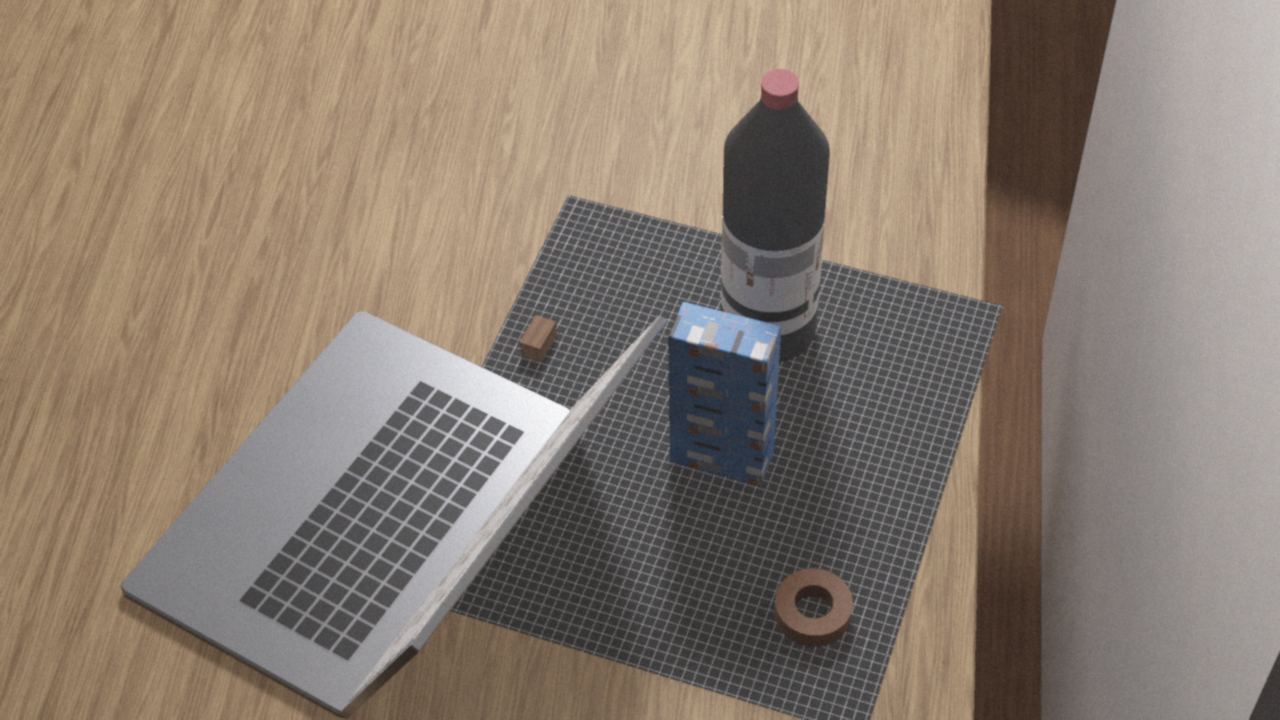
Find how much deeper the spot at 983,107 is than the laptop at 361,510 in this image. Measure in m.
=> 0.29 meters
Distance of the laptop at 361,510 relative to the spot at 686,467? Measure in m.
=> 0.28 meters
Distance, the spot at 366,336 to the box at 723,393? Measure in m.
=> 0.37 meters
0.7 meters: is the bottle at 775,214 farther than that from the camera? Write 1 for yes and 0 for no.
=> 1
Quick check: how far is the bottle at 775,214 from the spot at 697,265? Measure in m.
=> 0.24 meters
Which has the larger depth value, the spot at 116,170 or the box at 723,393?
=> The spot at 116,170
